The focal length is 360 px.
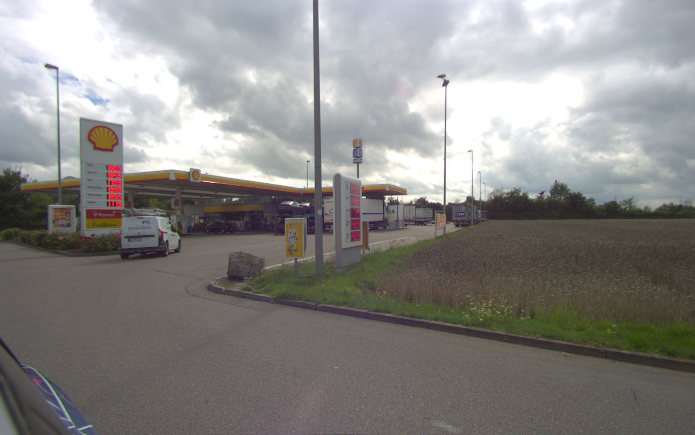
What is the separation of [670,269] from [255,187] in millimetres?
37583

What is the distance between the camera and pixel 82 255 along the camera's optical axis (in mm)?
18044

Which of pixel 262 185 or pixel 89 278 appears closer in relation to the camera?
pixel 89 278

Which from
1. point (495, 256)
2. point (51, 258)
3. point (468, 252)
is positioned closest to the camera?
point (495, 256)

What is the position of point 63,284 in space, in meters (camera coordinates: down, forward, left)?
(1.68, 9.19, 7.08)

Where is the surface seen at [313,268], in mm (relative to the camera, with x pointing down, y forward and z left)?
(1337, 9514, 762)

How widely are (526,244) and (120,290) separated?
11787mm

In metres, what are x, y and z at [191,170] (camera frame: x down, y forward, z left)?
(-3.93, 32.23, 13.44)

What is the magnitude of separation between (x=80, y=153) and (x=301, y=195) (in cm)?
3184

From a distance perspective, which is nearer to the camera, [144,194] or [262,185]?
[262,185]

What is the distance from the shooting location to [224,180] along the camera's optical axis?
36.4 metres

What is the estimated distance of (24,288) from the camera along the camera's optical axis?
28.4ft

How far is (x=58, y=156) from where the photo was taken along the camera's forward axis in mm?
25455

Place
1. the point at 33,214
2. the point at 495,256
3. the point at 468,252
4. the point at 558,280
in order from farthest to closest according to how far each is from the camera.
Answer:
the point at 33,214 > the point at 468,252 > the point at 495,256 > the point at 558,280

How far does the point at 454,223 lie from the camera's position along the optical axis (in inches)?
2464

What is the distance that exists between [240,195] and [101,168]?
2872cm

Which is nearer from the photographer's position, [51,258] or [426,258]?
[426,258]

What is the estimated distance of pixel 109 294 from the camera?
25.7 ft

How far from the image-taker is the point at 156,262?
14.1m

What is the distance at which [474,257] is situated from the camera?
963 cm

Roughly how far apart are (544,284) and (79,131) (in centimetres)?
2311

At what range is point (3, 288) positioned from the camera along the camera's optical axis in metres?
8.55

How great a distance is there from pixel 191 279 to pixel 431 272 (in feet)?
20.6
